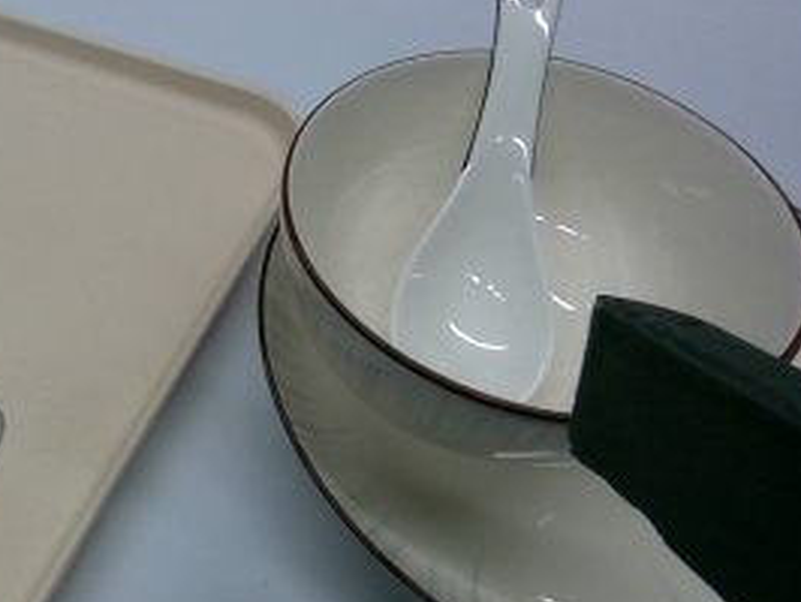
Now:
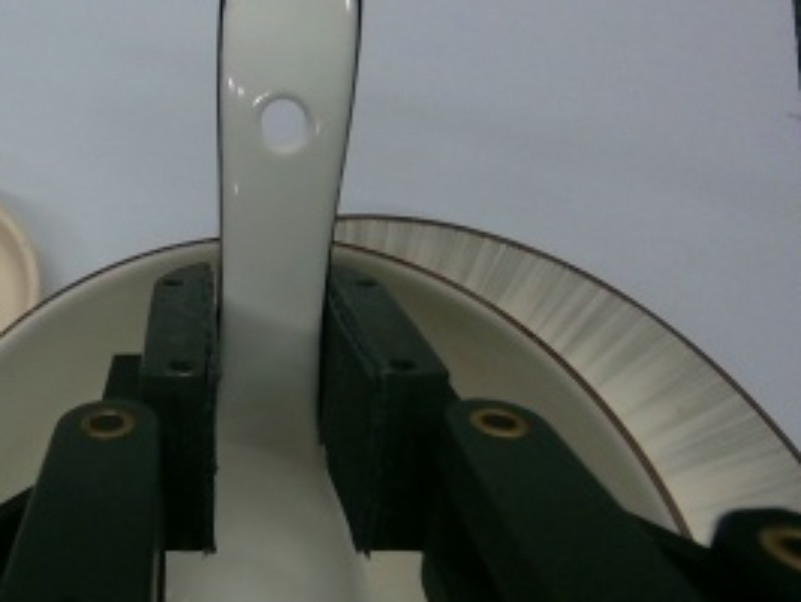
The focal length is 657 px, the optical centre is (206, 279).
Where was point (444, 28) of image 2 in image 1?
[595, 44]
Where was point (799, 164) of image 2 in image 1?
out of view
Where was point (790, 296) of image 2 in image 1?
out of view
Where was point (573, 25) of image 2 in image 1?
[697, 51]
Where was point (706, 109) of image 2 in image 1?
out of view
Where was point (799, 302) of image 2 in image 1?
out of view
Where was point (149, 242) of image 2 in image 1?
hidden
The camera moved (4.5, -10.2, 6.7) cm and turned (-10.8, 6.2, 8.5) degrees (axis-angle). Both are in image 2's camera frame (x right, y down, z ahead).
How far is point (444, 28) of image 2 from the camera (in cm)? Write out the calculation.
Same point in image 1: (595, 44)
Lens distortion: small
Without the rotation = (595, 44) rotated by (10.8, -6.2, -8.5) degrees = (488, -143)
Shift in y = -143 - 28 = -171 px
Pixels from centre = -143 - 279 = -422 px
Depth = (focal length * move down - pixels from centre * move ahead) / shift = (657 * (-10.2) - (-422) * 6.7) / (-171) = (-6701.4 - (-2827.4)) / (-171) = -3874 / (-171) = 22.7 cm
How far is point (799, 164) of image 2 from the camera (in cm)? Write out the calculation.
Same point in image 1: out of view, so can't triangulate
Estimated depth ≈ 19.9 cm
